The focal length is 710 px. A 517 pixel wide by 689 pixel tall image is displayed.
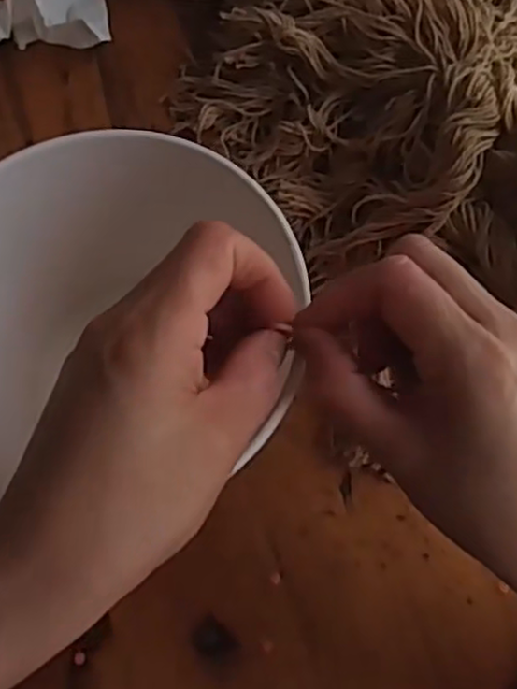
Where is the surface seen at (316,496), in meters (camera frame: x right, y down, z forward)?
(0.031, 0.080, 0.390)

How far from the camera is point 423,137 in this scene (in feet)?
1.252

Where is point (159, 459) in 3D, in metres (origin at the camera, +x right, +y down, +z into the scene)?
(-0.028, 0.032, 0.206)

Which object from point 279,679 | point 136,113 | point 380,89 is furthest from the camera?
point 136,113

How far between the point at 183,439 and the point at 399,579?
8.34 inches

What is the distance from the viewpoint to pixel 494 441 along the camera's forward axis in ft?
0.756

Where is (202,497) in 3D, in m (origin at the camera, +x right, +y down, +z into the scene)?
(-0.017, 0.045, 0.216)

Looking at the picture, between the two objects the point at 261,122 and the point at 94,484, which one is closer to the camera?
the point at 94,484

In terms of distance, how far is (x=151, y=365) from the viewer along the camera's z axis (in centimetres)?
20.8

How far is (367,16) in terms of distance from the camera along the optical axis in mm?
402

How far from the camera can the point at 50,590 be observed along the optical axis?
0.196m

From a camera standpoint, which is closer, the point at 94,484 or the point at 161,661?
the point at 94,484

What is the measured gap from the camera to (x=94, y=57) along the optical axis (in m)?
0.477

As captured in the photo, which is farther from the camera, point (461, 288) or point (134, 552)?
point (461, 288)

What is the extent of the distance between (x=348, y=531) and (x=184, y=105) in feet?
0.933

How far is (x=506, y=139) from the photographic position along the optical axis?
35.8 cm

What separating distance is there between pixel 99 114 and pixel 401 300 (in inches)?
12.16

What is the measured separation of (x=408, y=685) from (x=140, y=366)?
0.807 feet

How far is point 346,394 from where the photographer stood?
249mm

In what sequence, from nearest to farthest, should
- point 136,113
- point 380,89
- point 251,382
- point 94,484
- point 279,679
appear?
point 94,484 < point 251,382 < point 279,679 < point 380,89 < point 136,113

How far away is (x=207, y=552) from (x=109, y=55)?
0.334m

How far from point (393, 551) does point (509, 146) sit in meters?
0.217

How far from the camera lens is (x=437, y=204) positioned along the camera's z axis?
372mm
